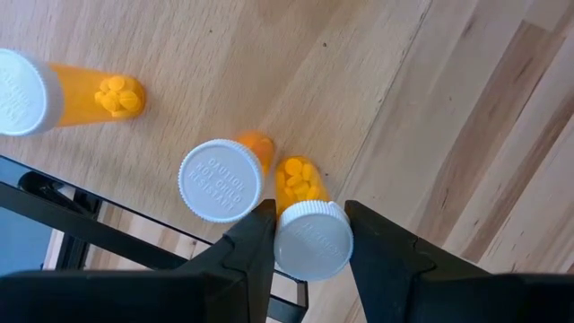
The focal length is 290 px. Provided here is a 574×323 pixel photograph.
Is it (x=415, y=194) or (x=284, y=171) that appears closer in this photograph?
(x=284, y=171)

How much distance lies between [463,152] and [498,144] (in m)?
0.03

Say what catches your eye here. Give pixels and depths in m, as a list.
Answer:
- orange bottle (305, 194): 0.107 m

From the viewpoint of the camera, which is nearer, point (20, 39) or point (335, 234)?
point (335, 234)

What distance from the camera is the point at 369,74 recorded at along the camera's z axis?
139 millimetres

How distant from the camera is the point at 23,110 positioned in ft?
0.29

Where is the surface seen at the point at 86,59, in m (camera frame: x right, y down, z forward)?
(-0.102, -0.052, 0.144)

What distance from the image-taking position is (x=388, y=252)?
7.0 centimetres

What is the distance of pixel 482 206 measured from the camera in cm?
30.0

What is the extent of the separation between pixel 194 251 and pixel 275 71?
0.26 meters

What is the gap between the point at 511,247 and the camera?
1.009ft

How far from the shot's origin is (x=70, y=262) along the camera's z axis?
322mm

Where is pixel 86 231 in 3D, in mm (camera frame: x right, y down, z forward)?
(-90, 30, 128)

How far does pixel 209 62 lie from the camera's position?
14.2 centimetres

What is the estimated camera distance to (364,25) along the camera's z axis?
13.4cm

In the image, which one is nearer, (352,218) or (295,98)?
(352,218)

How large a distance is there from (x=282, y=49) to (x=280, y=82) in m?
0.01

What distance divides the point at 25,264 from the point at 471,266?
460 mm
